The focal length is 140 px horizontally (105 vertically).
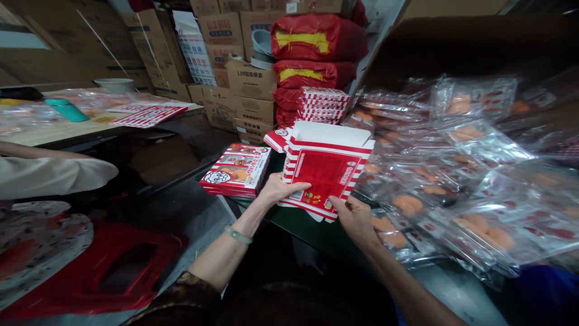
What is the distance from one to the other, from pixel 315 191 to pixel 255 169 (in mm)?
168

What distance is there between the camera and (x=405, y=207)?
14.14 inches

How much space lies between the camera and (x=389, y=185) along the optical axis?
16.24 inches

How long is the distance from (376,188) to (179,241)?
1.085m

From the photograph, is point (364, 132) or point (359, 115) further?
point (359, 115)

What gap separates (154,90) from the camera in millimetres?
1870

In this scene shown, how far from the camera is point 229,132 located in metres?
1.868

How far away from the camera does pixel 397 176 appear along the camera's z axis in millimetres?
426

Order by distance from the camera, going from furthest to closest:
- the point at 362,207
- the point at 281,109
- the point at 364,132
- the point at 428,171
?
the point at 281,109, the point at 428,171, the point at 362,207, the point at 364,132

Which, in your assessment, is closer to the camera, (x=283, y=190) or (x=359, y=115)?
(x=283, y=190)

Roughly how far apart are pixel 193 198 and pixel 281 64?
1.517 meters

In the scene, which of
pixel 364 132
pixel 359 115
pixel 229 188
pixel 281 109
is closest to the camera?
pixel 364 132

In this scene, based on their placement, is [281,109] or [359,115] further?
[281,109]

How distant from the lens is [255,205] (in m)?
0.276

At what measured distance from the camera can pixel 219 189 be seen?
34.0 cm

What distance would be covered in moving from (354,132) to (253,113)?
1455mm

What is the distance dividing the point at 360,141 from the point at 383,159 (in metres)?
0.336

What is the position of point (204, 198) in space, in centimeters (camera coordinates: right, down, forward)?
(-69.1, 40.9, 120.9)

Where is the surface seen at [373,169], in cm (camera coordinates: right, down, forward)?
(30.6, 3.4, 48.9)

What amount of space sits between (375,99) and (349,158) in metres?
0.519

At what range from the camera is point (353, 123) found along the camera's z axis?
0.582 metres

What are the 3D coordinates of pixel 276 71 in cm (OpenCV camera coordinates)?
(-6.3, -87.2, 101.9)

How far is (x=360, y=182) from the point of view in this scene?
0.441m
